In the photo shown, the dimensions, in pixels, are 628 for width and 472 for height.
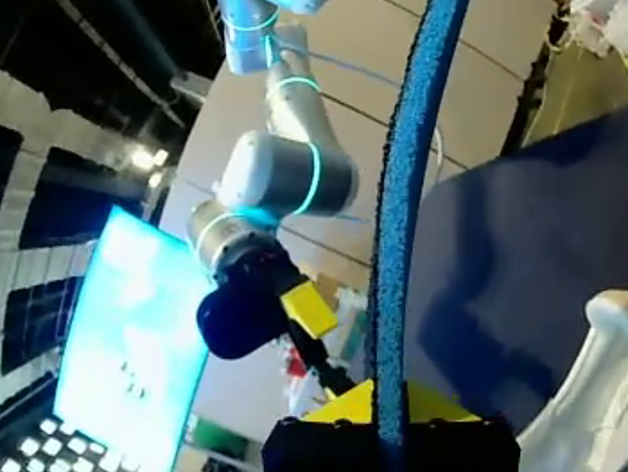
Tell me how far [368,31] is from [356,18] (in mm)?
118

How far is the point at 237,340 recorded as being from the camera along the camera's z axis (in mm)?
350

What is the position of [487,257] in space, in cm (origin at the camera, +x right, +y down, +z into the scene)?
(26.7, 3.4, 54.5)

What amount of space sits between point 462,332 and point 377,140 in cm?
180.8

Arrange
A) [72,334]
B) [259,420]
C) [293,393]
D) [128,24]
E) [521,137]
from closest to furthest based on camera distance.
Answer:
[72,334]
[293,393]
[521,137]
[259,420]
[128,24]

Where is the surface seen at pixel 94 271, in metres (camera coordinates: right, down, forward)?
(-0.975, 0.150, 1.459)

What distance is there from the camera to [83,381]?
4.527ft

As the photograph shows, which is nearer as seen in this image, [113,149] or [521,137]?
[521,137]

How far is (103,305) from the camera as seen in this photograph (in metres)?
1.45

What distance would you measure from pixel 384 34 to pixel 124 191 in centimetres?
518.6

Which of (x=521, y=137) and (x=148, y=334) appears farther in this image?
(x=521, y=137)

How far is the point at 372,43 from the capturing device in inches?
83.40

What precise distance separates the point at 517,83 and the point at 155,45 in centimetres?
476.6

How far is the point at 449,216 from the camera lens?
0.78 meters

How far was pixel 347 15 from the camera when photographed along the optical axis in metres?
2.09

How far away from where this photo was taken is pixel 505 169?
2.004 ft

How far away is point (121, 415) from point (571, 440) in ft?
5.65

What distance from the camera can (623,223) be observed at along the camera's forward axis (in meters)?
0.28

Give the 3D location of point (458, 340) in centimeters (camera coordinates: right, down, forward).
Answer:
(21.2, 15.8, 52.5)

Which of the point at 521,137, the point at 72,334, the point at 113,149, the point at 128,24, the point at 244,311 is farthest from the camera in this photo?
the point at 113,149

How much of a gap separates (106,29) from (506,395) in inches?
218.35

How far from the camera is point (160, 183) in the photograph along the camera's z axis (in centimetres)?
625.8

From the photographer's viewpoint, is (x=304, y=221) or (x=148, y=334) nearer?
(x=148, y=334)
